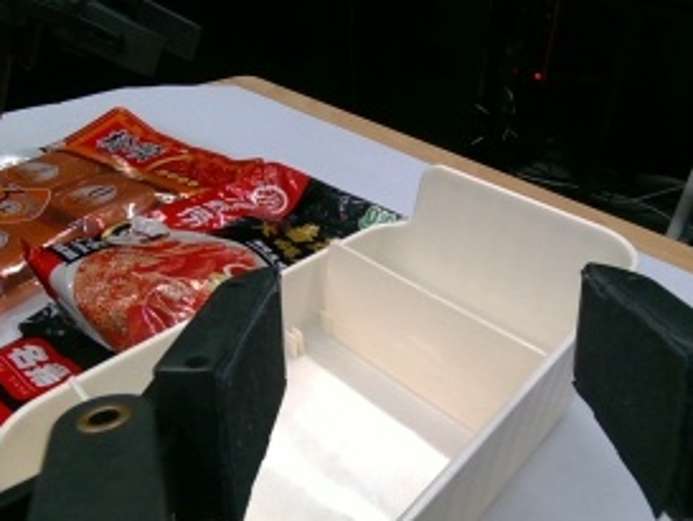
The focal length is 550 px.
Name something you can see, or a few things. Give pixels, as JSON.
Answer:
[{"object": "white box", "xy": [458, 306]}]

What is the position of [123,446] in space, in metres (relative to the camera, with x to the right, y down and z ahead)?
(-0.024, 0.020, 0.062)

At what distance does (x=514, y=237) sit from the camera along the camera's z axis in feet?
0.89

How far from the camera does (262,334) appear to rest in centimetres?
8.8

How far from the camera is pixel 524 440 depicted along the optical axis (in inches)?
8.21

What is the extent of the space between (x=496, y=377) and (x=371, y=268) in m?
0.08

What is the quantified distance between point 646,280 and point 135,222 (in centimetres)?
32.8

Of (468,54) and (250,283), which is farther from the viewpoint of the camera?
(468,54)

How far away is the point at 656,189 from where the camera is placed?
188.9 cm

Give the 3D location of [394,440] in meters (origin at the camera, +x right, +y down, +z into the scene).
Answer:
(0.023, 0.084, 0.254)

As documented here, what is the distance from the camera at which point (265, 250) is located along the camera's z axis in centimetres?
34.0

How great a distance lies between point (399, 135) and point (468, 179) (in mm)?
341

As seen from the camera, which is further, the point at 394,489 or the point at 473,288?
the point at 473,288

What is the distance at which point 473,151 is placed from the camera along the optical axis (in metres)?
1.84

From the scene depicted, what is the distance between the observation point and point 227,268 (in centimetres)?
31.0

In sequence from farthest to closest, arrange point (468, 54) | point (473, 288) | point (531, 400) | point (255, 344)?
1. point (468, 54)
2. point (473, 288)
3. point (531, 400)
4. point (255, 344)

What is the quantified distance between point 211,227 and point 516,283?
19.5cm

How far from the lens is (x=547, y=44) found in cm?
196.0
